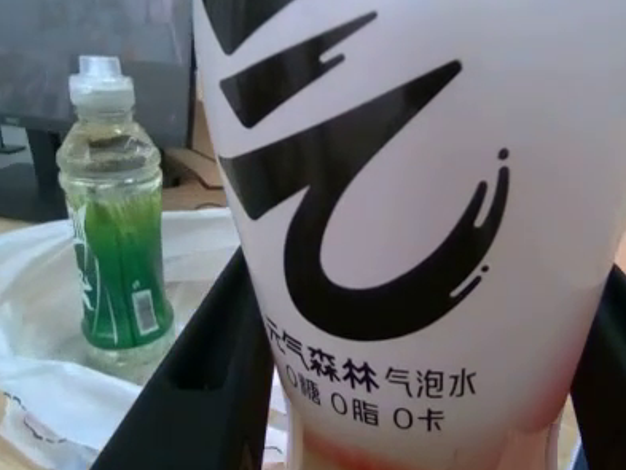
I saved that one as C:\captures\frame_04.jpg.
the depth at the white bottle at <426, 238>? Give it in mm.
64 mm
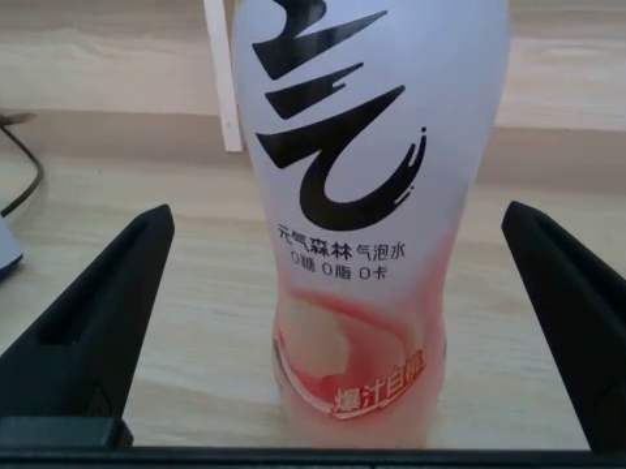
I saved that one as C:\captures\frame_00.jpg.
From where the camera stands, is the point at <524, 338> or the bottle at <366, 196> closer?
the bottle at <366, 196>
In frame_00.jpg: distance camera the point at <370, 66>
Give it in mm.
75 mm
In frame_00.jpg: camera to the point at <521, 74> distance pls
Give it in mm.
395 mm
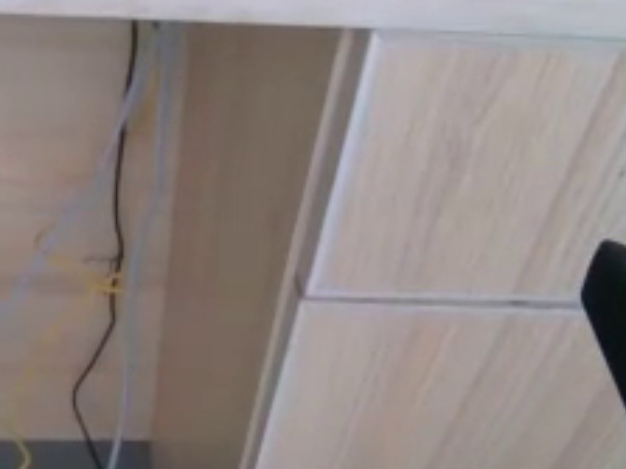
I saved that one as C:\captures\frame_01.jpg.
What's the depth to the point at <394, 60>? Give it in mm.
335 mm
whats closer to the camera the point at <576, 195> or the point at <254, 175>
the point at <576, 195>
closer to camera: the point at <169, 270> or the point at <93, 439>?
the point at <169, 270>
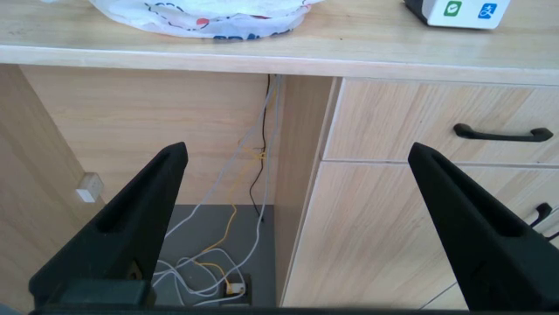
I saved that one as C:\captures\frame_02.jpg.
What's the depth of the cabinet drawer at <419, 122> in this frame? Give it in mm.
352 mm
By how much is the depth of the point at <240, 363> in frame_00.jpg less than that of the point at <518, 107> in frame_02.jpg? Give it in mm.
131 mm
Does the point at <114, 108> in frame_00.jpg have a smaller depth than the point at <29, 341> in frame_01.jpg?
yes
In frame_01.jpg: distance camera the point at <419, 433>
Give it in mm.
475 mm
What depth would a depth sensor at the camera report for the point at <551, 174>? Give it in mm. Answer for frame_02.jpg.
423 mm
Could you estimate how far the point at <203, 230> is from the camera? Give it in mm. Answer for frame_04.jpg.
495 mm
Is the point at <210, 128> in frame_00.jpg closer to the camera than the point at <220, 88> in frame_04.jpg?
no
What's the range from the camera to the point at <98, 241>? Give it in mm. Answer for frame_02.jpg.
76 mm
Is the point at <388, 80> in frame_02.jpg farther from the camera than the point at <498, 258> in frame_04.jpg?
yes
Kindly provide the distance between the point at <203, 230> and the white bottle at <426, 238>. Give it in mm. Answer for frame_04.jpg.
445 mm
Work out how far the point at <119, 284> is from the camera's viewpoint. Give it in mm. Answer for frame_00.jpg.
88 mm
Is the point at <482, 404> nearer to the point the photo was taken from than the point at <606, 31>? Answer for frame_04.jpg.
no
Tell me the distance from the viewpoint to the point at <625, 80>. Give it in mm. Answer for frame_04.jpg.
57 mm
